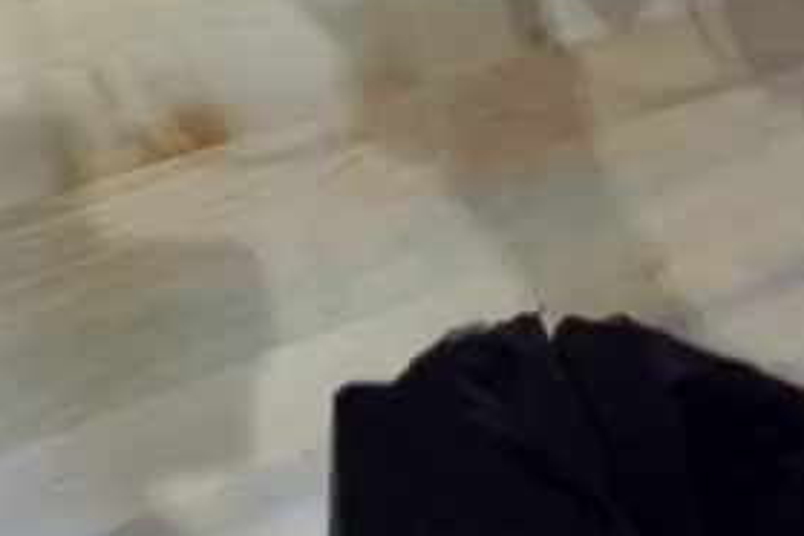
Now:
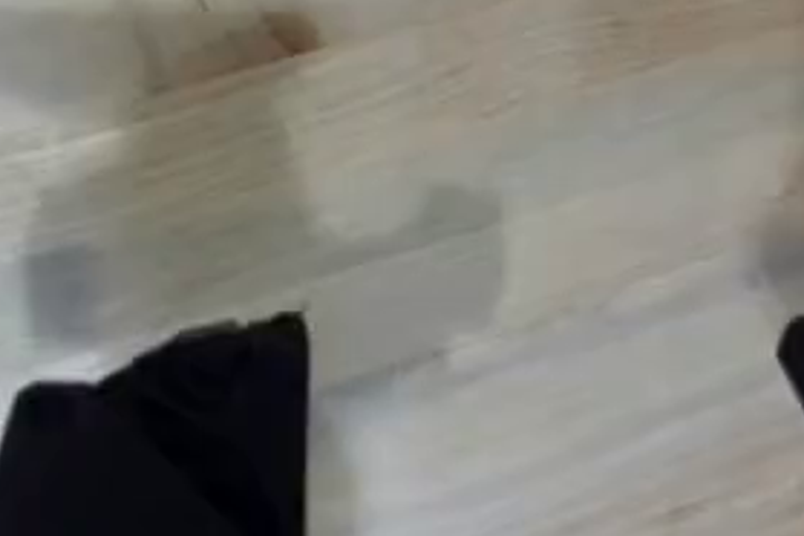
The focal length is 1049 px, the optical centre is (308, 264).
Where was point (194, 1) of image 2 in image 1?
[103, 97]
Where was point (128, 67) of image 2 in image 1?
[39, 163]
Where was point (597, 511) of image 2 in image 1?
out of view
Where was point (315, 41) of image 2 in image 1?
[223, 134]
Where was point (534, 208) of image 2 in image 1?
[433, 290]
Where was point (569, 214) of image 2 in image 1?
[464, 294]
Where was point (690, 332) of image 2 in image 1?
hidden
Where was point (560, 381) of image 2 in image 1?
hidden
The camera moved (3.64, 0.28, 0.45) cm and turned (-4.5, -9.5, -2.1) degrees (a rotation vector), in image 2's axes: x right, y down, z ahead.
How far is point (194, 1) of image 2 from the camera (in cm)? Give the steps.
In image 1: (103, 97)
Lens distortion: small
Without the rotation = (103, 97) rotated by (4.5, 9.5, 2.1) degrees = (285, 11)
Shift in x = 285 − 194 = 91 px
Pixels from centre = 285 − 308 = -23 px
Depth = (focal length × move right − pixels from centre × move ahead) / shift = (1049 × 3.64 − (-23) × 0.45) / 91 = (3818.36 − (-10.35)) / 91 = 3828.71 / 91 = 42.1 cm
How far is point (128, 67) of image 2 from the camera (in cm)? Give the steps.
In image 1: (39, 163)
Lens distortion: small
Without the rotation = (39, 163) rotated by (4.5, 9.5, 2.1) degrees = (222, 76)
Shift in x = 222 − 128 = 94 px
Pixels from centre = 222 − 308 = -86 px
Depth = (focal length × move right − pixels from centre × move ahead) / shift = (1049 × 3.64 − (-86) × 0.45) / 94 = (3818.36 − (-38.7)) / 94 = 3857.06 / 94 = 41.0 cm
